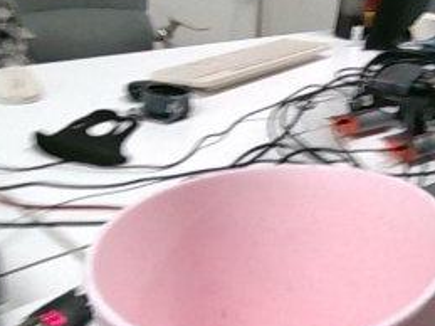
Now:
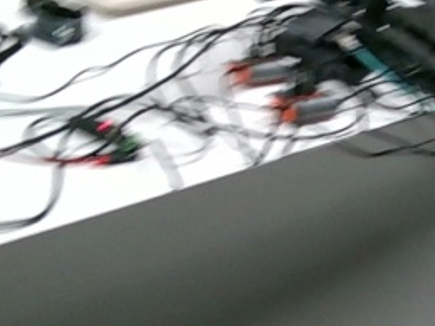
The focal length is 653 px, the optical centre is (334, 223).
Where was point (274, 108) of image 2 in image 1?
[393, 150]
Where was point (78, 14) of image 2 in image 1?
[183, 90]
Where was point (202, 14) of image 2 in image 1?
[288, 83]
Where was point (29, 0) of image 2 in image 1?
[130, 87]
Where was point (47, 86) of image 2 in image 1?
[177, 154]
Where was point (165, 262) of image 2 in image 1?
hidden
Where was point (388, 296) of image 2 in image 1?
out of view
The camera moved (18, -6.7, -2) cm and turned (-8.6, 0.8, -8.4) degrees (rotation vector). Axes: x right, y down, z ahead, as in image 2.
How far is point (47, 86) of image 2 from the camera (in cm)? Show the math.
Same point in image 1: (177, 154)
Lens distortion: small
Corrected for the turn = (177, 154) rotated by (8.6, -0.8, 8.4) degrees = (182, 28)
Disparity in x = 182 - 47 = 135 px
Pixels from centre = 182 - 334 = -152 px
Depth = (focal length * move right - pixels from centre * move ahead) / disparity = (653 * 18 - (-152) * (-2)) / 135 = (11754 - 304) / 135 = 11450 / 135 = 84.8 cm
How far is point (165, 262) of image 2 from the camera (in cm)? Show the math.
Same point in image 1: hidden, so can't triangulate
Estimated depth: about 64.4 cm
